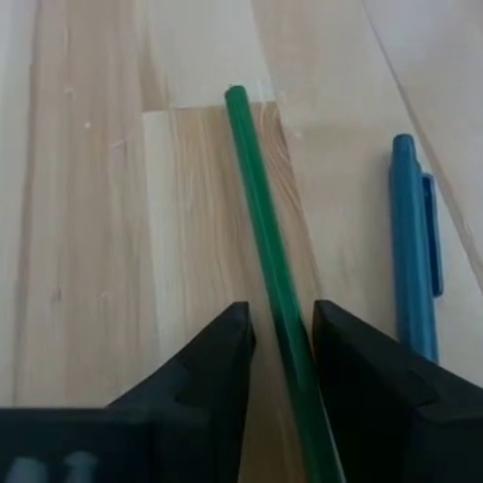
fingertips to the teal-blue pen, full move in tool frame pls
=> 2.9 centimetres right, 1.6 centimetres up, 1.1 centimetres back
